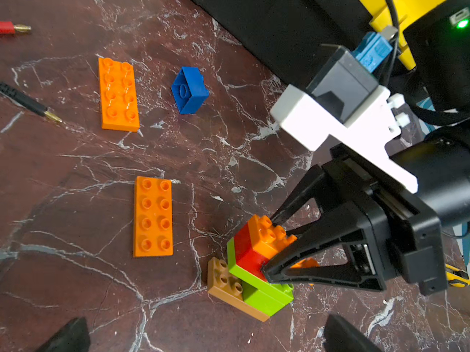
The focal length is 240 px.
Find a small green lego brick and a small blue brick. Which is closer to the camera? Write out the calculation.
Small green lego brick: pixel (280, 292), depth ≈ 18.0 cm
Small blue brick: pixel (190, 93), depth ≈ 20.8 cm
Depths: 18.0 < 20.8
Closer to the camera: small green lego brick
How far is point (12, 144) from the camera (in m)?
0.14
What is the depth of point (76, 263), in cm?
14.8
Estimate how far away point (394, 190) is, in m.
0.14
